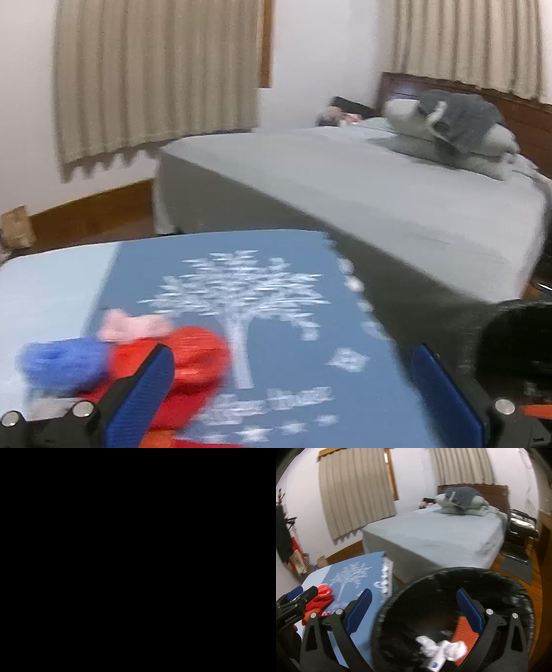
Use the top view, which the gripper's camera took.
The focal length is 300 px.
the pink scrap near column 132, row 325 camera depth = 0.228 metres
the desk near column 49, row 279 distance from viewpoint = 0.343 metres
point column 298, row 439 depth estimate = 0.175 metres
distance camera to point column 188, row 345 = 0.187 metres
depth reading for point column 548, row 259 = 1.317 metres
Euclidean the pink scrap near column 132, row 325–point column 493, row 274 = 0.584 metres
sensor-to-point column 440, row 56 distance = 1.984 metres
